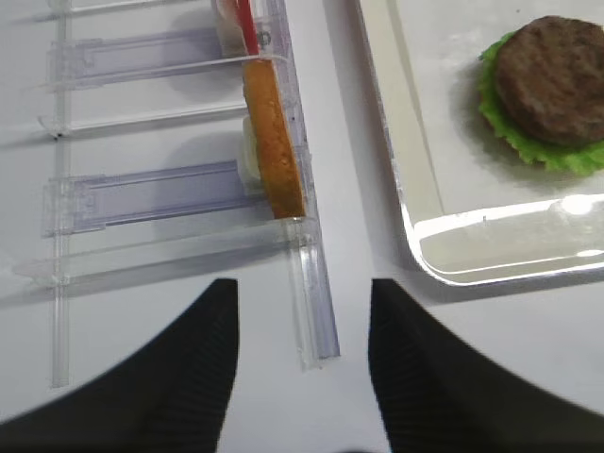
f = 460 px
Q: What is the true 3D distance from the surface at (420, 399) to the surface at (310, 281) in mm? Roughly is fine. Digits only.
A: 230
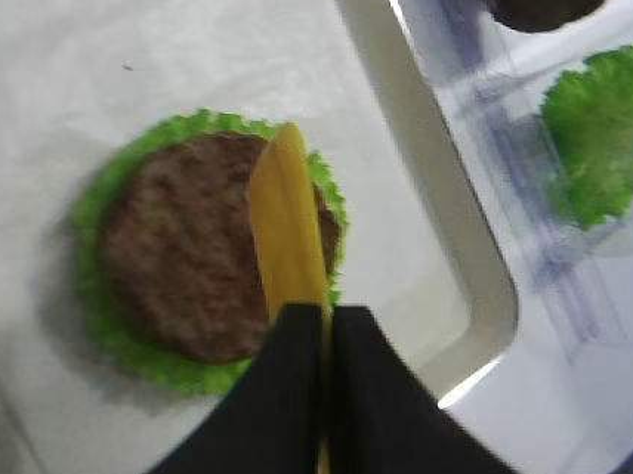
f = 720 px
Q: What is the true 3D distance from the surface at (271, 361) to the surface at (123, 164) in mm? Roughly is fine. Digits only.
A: 198
